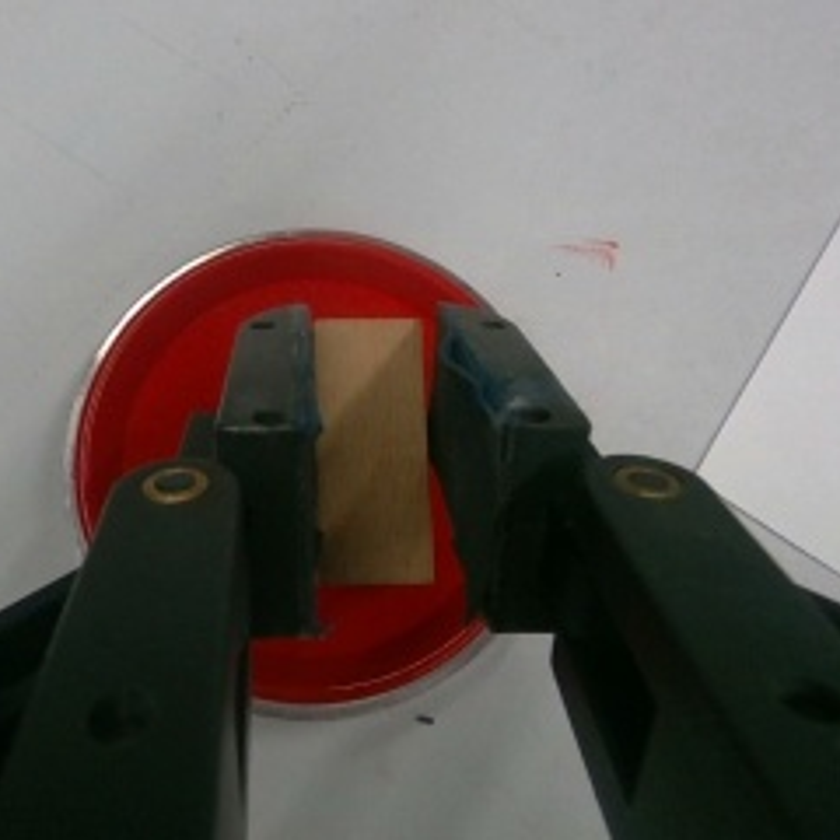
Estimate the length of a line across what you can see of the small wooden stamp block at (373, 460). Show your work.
True size ≈ 3.2 cm
Opposite edges: (369, 318), (377, 584)
Apparent size = √((377 − 369)² + (584 − 318)²) = 266 px
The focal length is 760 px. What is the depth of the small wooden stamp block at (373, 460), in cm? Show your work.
Depth = focal length × true size / apparent size = 760 × 3.2 / 266 = 9.1 cm
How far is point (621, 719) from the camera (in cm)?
6.7
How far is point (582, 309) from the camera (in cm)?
14.3
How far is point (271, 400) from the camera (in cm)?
8.1
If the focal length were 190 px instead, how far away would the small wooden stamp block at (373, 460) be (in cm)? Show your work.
Depth = focal length × true size / apparent size = 190 × 3.2 / 266 = 2.3 cm
